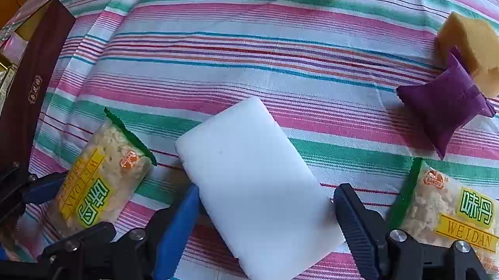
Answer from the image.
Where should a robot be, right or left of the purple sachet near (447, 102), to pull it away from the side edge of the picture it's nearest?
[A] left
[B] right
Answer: [A] left
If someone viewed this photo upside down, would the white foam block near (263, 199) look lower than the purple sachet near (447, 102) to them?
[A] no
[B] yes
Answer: [A] no
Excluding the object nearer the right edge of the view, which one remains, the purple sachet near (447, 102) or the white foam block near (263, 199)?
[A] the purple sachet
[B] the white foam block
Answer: [B] the white foam block
